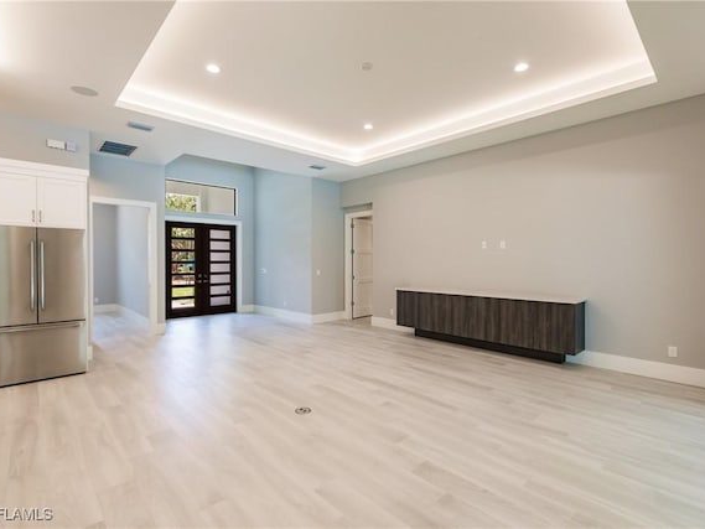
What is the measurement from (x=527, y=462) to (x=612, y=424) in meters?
1.12

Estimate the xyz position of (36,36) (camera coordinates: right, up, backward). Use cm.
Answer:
(-246, 178, -294)

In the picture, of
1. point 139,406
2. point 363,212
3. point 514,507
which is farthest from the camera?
point 363,212

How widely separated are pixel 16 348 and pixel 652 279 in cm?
719

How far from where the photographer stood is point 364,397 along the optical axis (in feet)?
12.1

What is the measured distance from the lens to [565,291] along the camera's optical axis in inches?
190

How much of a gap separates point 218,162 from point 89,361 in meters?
5.60

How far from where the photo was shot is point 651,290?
412 centimetres

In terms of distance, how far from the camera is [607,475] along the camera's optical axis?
2.30m

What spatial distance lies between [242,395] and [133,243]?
6311 millimetres

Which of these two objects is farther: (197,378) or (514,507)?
(197,378)

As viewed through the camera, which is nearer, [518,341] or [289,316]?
[518,341]

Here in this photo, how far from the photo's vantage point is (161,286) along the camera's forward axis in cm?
684

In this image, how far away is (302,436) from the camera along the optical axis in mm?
2877

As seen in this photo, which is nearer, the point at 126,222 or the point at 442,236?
the point at 442,236

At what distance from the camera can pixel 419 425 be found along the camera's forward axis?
9.94ft

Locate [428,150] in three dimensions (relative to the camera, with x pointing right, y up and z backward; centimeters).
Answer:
(121, 181, -580)

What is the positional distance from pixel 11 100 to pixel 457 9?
15.1ft

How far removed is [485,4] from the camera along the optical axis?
281cm

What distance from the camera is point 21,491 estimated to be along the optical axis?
2249 mm

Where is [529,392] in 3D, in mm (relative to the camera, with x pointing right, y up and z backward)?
(1833, -1315, -3738)

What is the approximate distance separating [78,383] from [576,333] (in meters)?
5.82

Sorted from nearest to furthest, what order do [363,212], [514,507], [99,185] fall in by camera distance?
[514,507], [99,185], [363,212]
